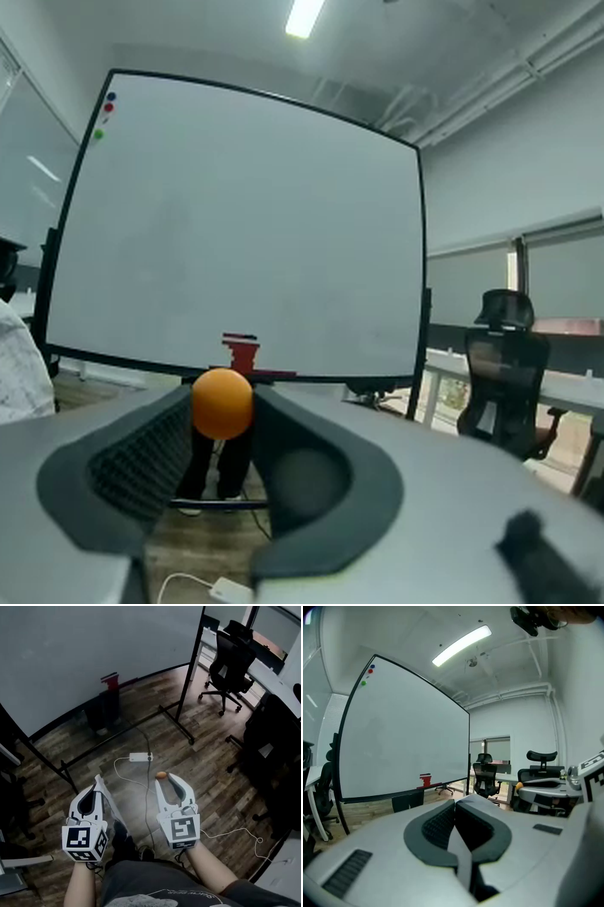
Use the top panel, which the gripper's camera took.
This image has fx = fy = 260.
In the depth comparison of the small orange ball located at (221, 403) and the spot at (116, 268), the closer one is the small orange ball located at (221, 403).
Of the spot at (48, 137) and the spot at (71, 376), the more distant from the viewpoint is the spot at (71, 376).
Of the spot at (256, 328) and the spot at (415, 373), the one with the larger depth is the spot at (415, 373).
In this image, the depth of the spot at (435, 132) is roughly 2344 millimetres.
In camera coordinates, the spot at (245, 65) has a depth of 2023 millimetres.
